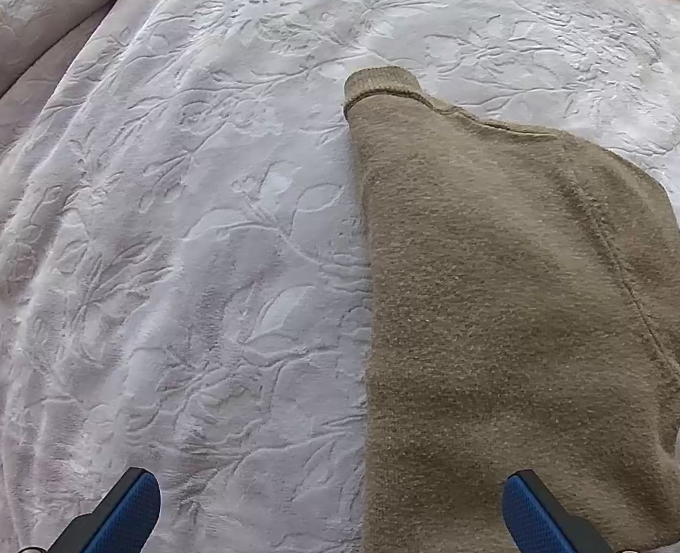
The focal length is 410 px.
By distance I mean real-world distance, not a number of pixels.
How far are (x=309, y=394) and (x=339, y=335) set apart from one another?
0.127 feet

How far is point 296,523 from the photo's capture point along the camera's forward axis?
20.4cm

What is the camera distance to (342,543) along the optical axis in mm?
199

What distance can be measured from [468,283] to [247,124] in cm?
19.5

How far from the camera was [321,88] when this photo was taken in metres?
0.290

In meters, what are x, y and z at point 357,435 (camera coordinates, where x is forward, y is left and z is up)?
(0.222, -0.010, -0.090)

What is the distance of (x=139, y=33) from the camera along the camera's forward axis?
0.322 m

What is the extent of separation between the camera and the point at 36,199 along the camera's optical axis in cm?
27.2

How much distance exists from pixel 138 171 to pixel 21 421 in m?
0.206

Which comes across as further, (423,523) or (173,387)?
(173,387)

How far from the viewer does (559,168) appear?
0.797ft

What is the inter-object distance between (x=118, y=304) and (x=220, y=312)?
7.5 cm

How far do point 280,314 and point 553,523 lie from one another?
0.642 ft

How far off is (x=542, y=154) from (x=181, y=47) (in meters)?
0.308

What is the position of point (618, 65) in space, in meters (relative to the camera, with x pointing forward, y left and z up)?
(0.306, -0.274, 0.227)

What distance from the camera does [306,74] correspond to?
0.295 meters

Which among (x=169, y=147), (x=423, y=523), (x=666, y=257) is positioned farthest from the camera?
(x=169, y=147)

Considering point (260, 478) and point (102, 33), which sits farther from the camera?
point (102, 33)

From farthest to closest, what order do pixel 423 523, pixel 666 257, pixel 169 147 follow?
pixel 169 147
pixel 666 257
pixel 423 523

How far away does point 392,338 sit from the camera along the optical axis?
0.200 metres

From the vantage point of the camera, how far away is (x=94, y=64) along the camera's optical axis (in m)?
0.313

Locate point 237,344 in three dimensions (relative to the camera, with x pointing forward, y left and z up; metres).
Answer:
(0.240, 0.062, -0.040)
